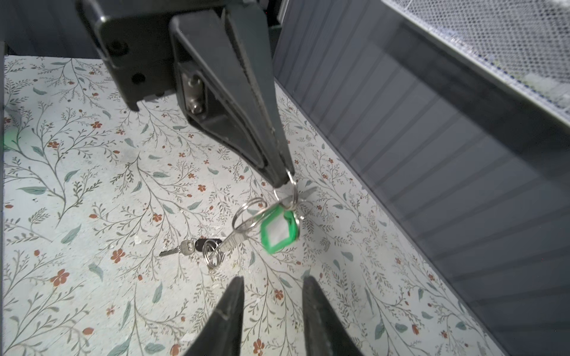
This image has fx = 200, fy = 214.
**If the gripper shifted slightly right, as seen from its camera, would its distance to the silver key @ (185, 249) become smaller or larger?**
larger

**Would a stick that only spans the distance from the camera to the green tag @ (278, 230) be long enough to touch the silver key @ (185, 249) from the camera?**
no

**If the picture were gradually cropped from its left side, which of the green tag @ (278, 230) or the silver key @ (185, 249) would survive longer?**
the green tag

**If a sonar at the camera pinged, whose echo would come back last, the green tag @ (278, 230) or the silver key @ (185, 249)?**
the silver key

